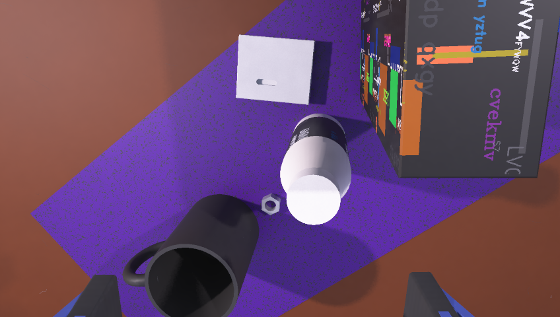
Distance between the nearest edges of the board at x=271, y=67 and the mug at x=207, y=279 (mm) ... 94 mm
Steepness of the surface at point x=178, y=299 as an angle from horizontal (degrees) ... 90°
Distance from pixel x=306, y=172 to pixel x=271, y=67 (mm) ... 134 mm
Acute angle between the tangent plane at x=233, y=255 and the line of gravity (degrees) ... 0°
